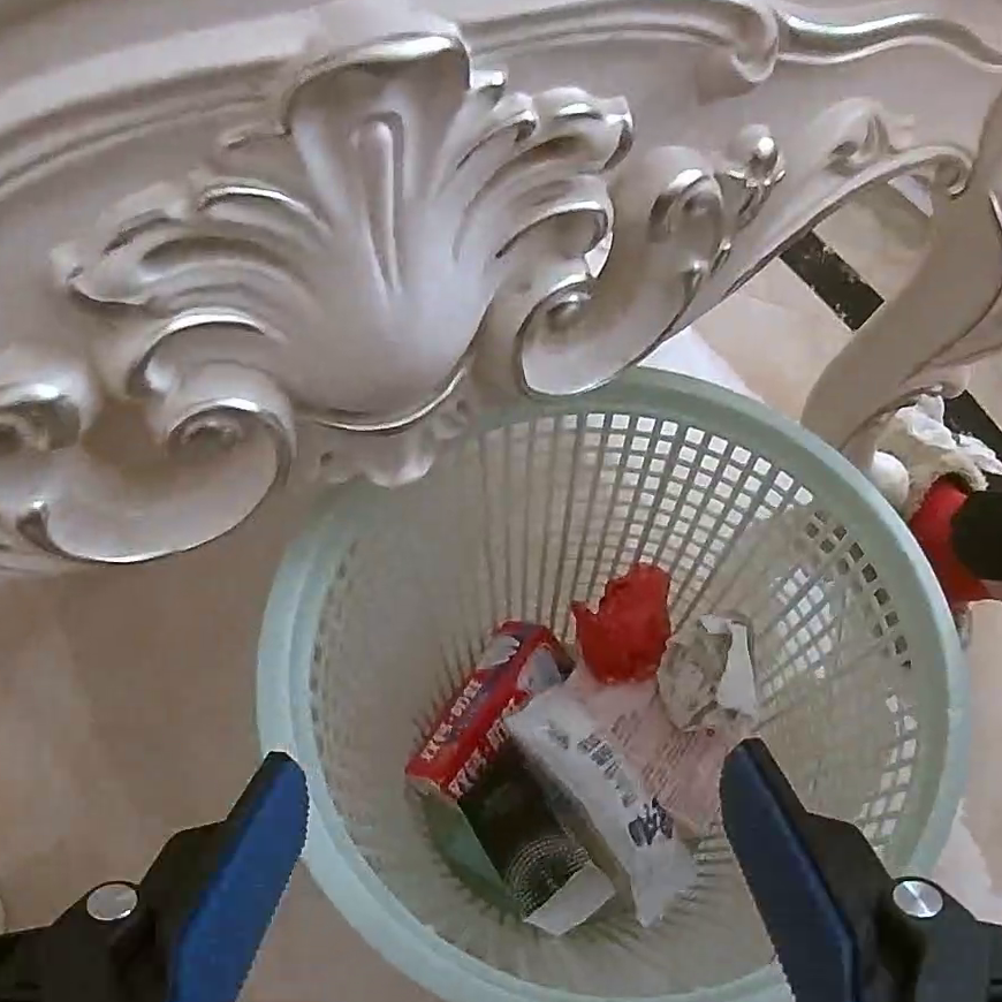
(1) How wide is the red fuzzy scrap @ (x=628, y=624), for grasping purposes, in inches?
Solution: Approx. 1.9 inches.
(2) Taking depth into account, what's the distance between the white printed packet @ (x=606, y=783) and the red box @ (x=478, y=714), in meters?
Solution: Approx. 0.080 meters.
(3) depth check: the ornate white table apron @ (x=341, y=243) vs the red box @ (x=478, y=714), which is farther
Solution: The red box.
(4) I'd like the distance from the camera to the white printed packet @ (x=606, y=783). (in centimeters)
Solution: Approx. 31.5 centimeters.
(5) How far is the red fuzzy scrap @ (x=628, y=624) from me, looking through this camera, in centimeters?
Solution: Approx. 35.5 centimeters.
